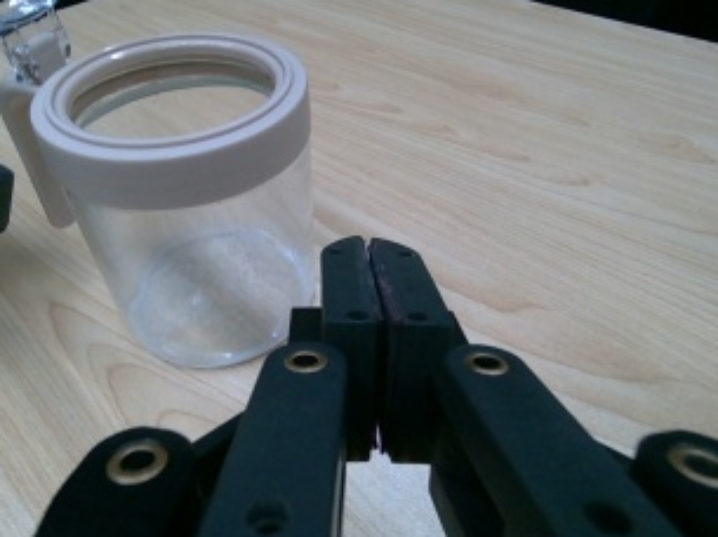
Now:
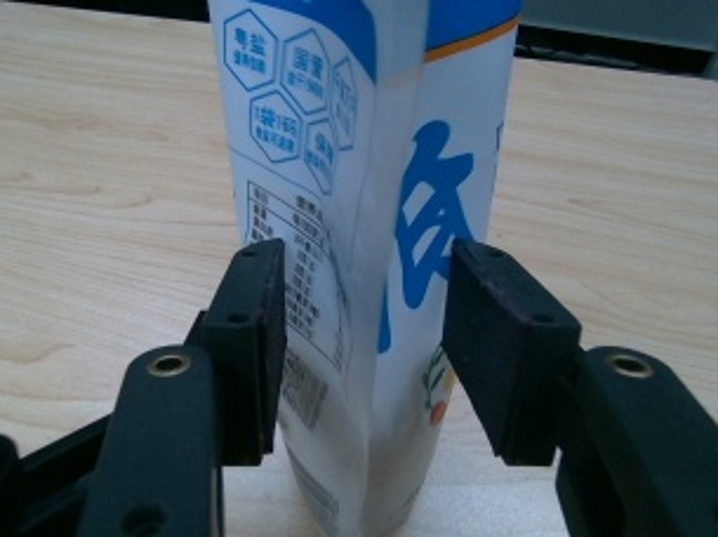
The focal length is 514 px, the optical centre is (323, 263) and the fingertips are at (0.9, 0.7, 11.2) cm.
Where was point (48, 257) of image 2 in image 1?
[493, 213]
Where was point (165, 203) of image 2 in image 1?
[607, 190]
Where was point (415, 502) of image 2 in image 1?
out of view
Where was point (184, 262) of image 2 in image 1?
[646, 256]
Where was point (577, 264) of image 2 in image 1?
out of view
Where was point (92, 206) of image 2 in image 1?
[526, 174]
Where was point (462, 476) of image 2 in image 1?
out of view
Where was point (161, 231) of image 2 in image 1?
[611, 218]
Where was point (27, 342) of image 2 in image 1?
[494, 290]
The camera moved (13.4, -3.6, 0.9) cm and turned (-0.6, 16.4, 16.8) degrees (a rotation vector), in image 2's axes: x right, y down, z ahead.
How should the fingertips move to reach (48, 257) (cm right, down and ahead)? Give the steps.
Same point in image 1: (493, 213)
Lens distortion: small
With the camera's turn undone = (493, 213) rotated by (0.6, -16.4, -16.8) degrees = (321, 186)
Shift in x = 321 - 48 = 273 px
Pixels from centre = 321 - 323 = -2 px
Depth = (focal length · move right - pixels from centre · move ahead) / shift = (514 · 13.4 - (-2) · 0.9) / 273 = (6887.6 - (-1.8)) / 273 = 6889.4 / 273 = 25.2 cm
Right of the camera = (x - centre x) · depth / focal length = (48 - 323) · 25.2 / 514 = -13.5 cm
Down from the camera = (y - centre y) · depth / focal length = (257 - 263) · 25.2 / 514 = -0.3 cm
Offset = (right, down, depth) - fingertips = (-13.5, -0.3, 25.2) - (0.9, 0.7, 11.2) = (-14.4, -1.0, 14.0) cm
Between the fingers? no
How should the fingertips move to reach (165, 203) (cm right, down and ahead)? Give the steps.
Same point in image 1: (607, 190)
Lens distortion: small
With the camera's turn undone = (607, 190) rotated by (0.6, -16.4, -16.8) degrees = (410, 141)
Shift in x = 410 - 165 = 245 px
Pixels from centre = 410 - 323 = 87 px
Depth = (focal length · move right - pixels from centre · move ahead) / shift = (514 · 13.4 - 87 · 0.9) / 245 = (6887.6 - 78.3) / 245 = 6809.3 / 245 = 27.8 cm
Right of the camera = (x - centre x) · depth / focal length = (165 - 323) · 27.8 / 514 = -8.5 cm
Down from the camera = (y - centre y) · depth / focal length = (203 - 263) · 27.8 / 514 = -3.2 cm
Offset = (right, down, depth) - fingertips = (-8.5, -3.2, 27.8) - (0.9, 0.7, 11.2) = (-9.4, -3.9, 16.6) cm
Between the fingers? no
